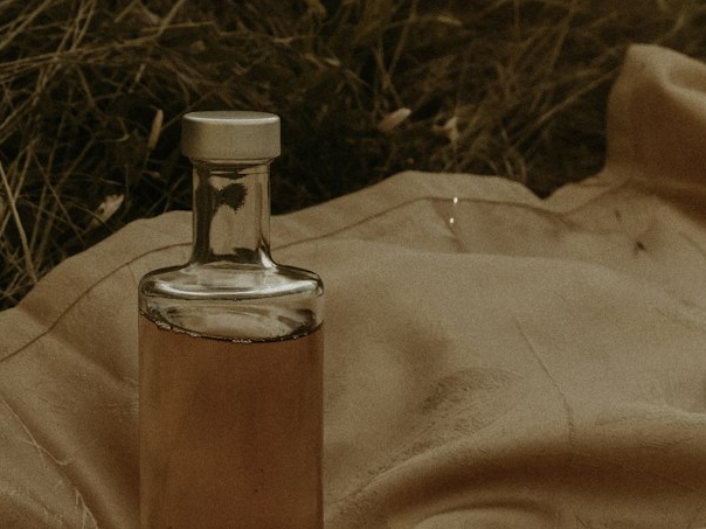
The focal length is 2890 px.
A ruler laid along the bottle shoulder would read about 2.2 inches.
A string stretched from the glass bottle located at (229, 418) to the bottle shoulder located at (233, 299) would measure 1.4 inches.
